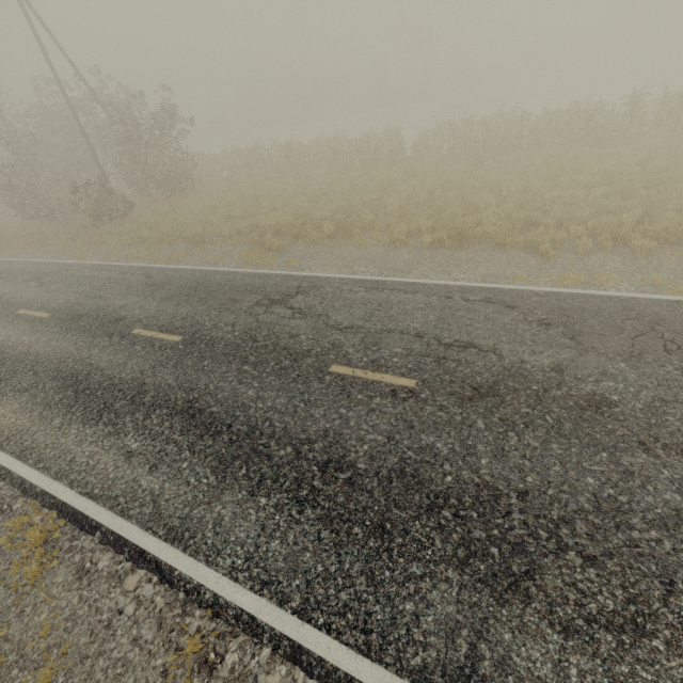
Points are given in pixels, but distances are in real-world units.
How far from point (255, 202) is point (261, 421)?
1449cm

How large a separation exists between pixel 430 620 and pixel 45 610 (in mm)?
4756

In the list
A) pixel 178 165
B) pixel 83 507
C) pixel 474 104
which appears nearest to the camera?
pixel 83 507

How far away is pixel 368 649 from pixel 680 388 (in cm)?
537

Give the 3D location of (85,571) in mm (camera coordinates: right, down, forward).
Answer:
(-3438, 3094, 4594)

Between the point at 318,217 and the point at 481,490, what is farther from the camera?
the point at 318,217

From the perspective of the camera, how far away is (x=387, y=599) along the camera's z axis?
3.64 metres

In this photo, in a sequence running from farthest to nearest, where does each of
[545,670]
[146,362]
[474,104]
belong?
1. [474,104]
2. [146,362]
3. [545,670]

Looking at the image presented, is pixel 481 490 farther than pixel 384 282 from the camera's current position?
No

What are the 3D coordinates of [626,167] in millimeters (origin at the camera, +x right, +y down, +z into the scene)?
(10031, -6131, 12000)

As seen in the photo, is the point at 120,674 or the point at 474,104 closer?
the point at 120,674

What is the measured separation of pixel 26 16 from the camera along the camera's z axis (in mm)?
16672

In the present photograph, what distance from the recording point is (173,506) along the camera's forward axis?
194 inches

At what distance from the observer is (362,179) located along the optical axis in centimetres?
1717

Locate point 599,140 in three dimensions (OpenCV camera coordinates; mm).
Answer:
(11409, -8905, 15117)

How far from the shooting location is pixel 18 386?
7949 millimetres

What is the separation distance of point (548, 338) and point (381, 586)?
16.1ft

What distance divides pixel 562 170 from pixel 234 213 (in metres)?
13.7

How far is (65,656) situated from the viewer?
3.90 metres

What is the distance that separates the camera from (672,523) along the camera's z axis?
366cm

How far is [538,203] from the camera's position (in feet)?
35.4

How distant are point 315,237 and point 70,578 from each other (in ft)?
34.9
